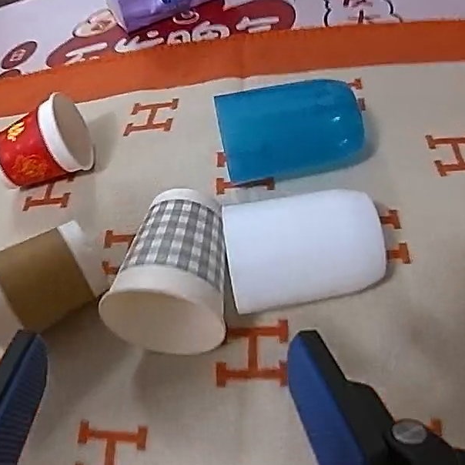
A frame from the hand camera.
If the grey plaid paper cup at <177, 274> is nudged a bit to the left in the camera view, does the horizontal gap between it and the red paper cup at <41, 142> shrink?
yes
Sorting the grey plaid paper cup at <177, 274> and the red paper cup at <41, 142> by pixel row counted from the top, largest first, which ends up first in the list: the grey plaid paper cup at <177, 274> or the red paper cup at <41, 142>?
the grey plaid paper cup
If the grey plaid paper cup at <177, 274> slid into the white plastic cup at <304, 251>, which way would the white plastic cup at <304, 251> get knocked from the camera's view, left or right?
right
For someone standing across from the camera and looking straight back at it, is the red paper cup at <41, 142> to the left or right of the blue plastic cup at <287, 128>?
right
